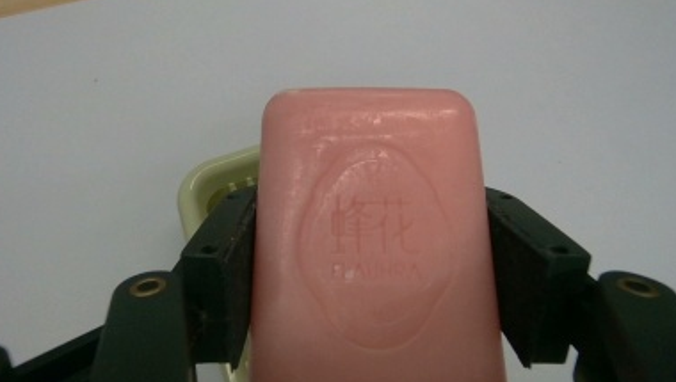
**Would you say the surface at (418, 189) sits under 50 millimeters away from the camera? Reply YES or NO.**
NO

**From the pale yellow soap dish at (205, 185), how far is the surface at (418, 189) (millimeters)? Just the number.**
126

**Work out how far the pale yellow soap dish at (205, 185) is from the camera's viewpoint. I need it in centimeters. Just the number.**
17.6

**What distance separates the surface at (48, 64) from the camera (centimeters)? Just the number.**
24.8

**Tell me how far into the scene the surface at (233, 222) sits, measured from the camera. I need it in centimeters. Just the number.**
7.4

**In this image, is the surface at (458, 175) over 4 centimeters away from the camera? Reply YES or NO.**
YES

